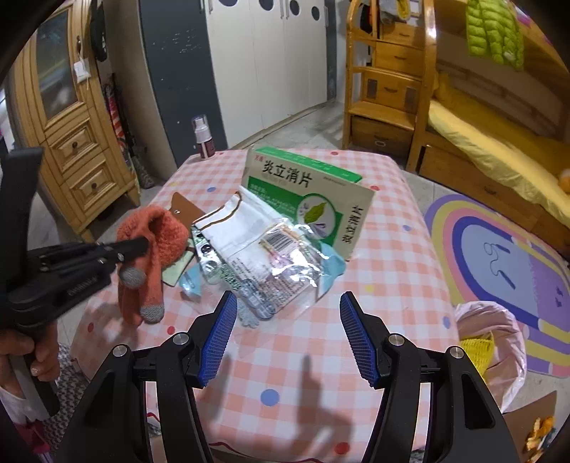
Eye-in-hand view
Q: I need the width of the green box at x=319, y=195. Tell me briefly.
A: I'd estimate 7.5 centimeters.
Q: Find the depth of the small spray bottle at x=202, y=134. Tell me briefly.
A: The camera is 38.4 centimeters from the small spray bottle at x=202, y=134.
